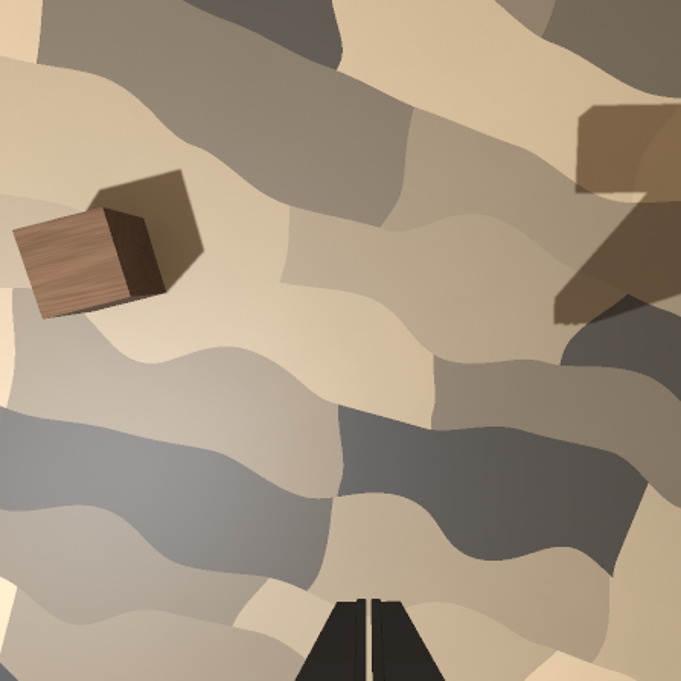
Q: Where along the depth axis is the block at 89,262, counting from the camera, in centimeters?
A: Somewhere near 18.4 centimeters.
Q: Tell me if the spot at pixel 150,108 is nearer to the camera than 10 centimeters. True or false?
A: false
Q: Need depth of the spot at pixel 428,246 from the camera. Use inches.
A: The depth is 8.6 inches.
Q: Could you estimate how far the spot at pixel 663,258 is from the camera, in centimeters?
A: I'd estimate 21.8 centimeters.
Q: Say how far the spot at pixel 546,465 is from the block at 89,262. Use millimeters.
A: The distance is about 174 millimeters.
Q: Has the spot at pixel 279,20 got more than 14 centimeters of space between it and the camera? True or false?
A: true
